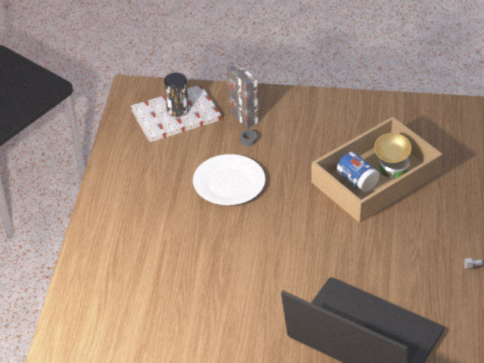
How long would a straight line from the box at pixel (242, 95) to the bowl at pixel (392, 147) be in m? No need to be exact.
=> 0.5 m
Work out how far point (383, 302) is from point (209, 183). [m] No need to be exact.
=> 0.6 m
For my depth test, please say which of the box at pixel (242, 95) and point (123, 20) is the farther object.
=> point (123, 20)
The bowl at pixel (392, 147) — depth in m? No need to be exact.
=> 3.2 m
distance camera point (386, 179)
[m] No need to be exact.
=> 3.2 m
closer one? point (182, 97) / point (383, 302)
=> point (383, 302)
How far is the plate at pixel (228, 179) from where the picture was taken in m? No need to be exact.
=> 3.2 m
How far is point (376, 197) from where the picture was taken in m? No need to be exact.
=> 3.1 m
